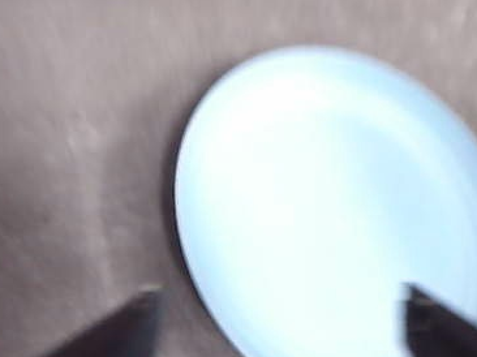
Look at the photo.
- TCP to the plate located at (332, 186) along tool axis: 19cm.
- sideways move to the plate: 3cm to the right.
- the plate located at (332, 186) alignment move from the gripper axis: 3cm to the right, 4cm down.
